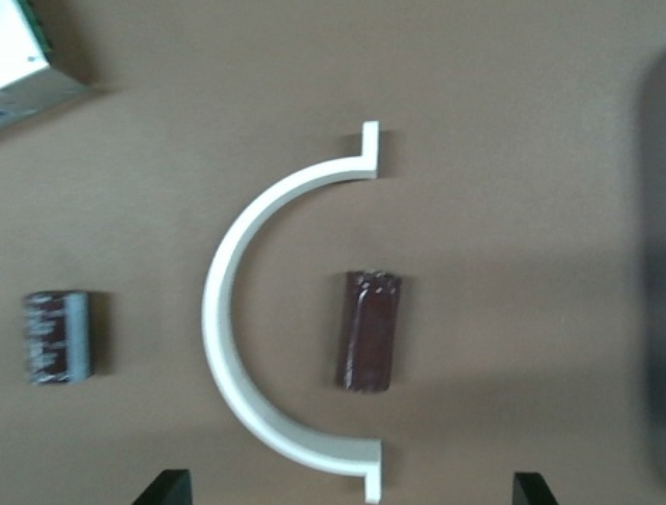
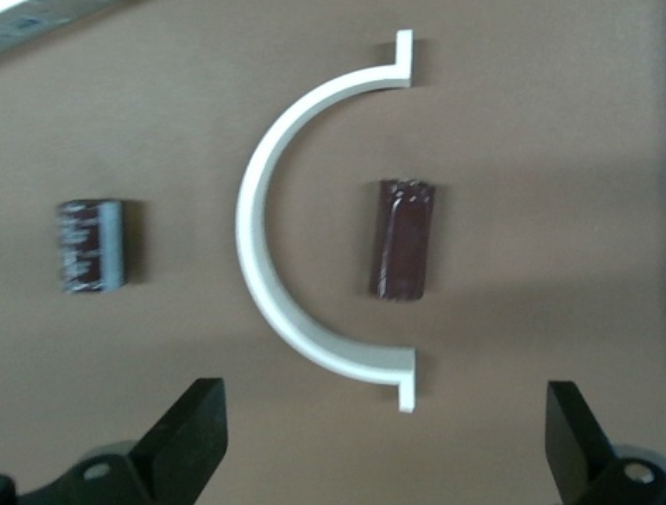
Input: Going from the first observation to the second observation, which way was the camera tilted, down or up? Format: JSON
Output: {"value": "down"}
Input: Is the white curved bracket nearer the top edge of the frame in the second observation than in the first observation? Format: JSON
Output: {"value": "yes"}
